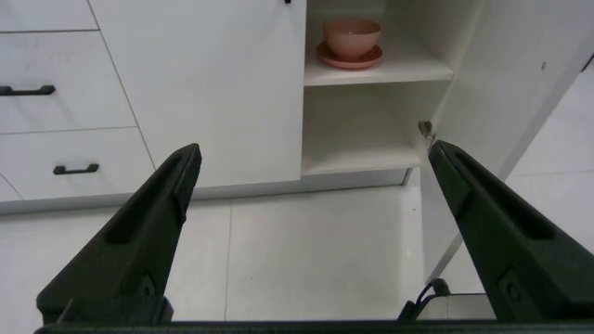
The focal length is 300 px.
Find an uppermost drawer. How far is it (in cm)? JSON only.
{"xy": [28, 15], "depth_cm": 54.9}
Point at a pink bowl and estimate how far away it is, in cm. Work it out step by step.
Pixel: (347, 45)
Opposite edges: (325, 39), (377, 39)
Span in the image = 377 - 325 = 52 px
True span: about 12.6 cm
Depth = focal length * true span / span in the image = 300 * 12.6 / 52 = 72.7 cm
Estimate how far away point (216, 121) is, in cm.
71.1
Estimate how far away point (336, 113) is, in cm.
107.4
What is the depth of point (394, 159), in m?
0.934
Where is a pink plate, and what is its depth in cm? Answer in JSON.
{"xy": [369, 58], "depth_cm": 75.1}
